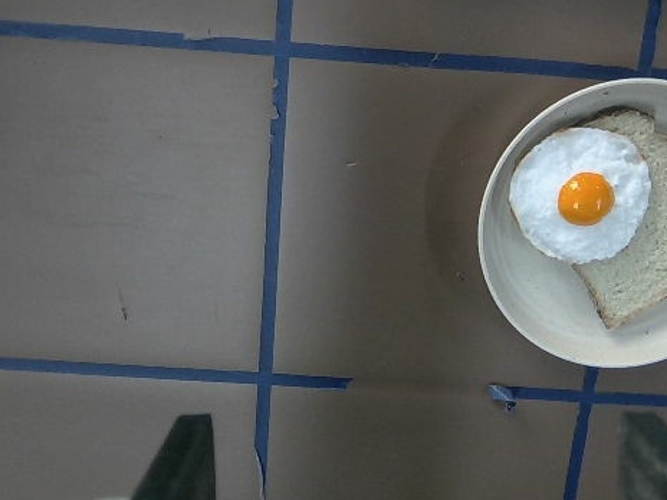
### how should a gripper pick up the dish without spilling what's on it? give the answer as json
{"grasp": "hold the rim firmly", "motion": "lift slowly", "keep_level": true}

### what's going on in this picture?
a pale round dish with a fried egg on a slice of bread sits on a brown surface marked with blue tape, with dark gripper tips at the bottom edge.

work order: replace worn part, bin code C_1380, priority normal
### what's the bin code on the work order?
the bin code is C_1380.

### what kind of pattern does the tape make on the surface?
a grid of blue lines

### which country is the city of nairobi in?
kenya

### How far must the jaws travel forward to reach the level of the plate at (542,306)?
For the fingertips to be even with the plate at (542,306), the arm must advance 31 cm.

